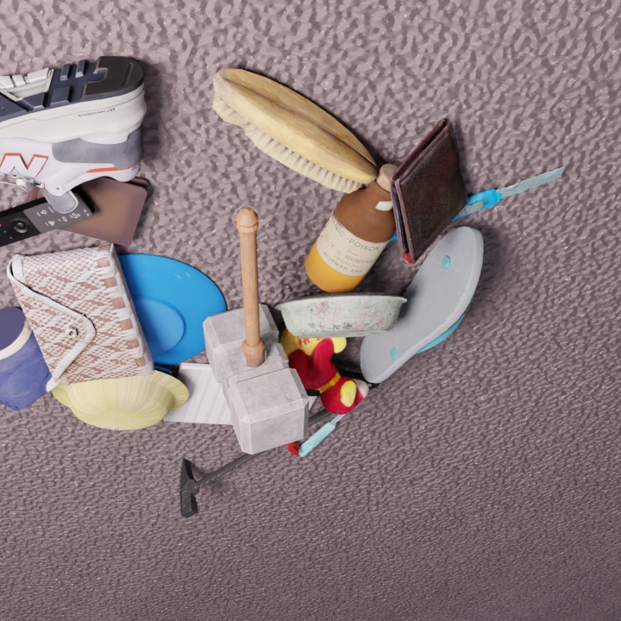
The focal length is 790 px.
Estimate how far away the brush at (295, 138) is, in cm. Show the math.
Edge pixels: (213, 76), (374, 180)
True size across the line of sight ≈ 18.2 cm
Size in the image = √((374 − 213)² + (180 − 76)²) = 192 px
Depth = focal length × true size ÷ size in the image = 790 × 18.2 ÷ 192 = 74.9 cm
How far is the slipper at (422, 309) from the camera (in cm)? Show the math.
Edge pixels: (481, 233), (368, 382)
True size across the line of sight ≈ 22.8 cm
Size in the image = √((481 − 368)² + (382 − 233)²) = 187 px
Depth = focal length × true size ÷ size in the image = 790 × 22.8 ÷ 187 = 96.3 cm
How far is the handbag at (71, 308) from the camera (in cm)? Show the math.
Edge pixels: (57, 251), (100, 379)
True size across the line of sight ≈ 15.6 cm
Size in the image = √((100 − 57)² + (379 − 251)²) = 135 px
Depth = focal length × true size ÷ size in the image = 790 × 15.6 ÷ 135 = 91.3 cm
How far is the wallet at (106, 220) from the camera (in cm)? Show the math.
Edge pixels: (78, 188), (144, 205)
True size across the line of sight ≈ 7.1 cm
Size in the image = √((144 − 78)² + (205 − 188)²) = 68 px
Depth = focal length × true size ÷ size in the image = 790 × 7.1 ÷ 68 = 82.5 cm
